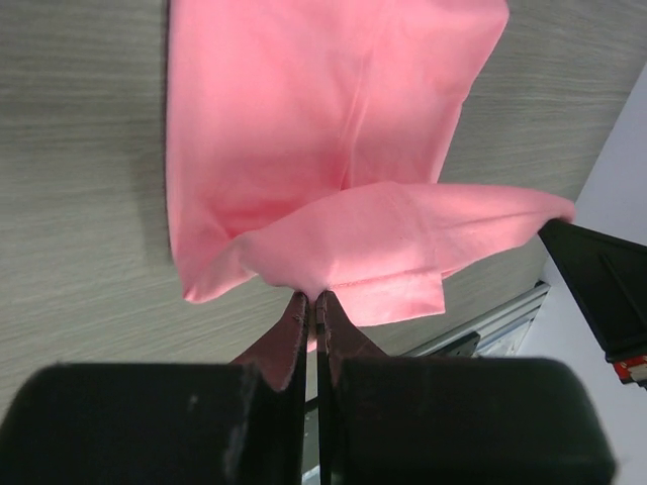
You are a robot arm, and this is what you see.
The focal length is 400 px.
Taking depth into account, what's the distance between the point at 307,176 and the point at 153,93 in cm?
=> roughly 9.7 centimeters
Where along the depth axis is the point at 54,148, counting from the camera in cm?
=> roughly 16.0 centimeters
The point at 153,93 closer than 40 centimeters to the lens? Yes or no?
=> yes
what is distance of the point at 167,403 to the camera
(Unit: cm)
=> roughly 3.1 centimeters
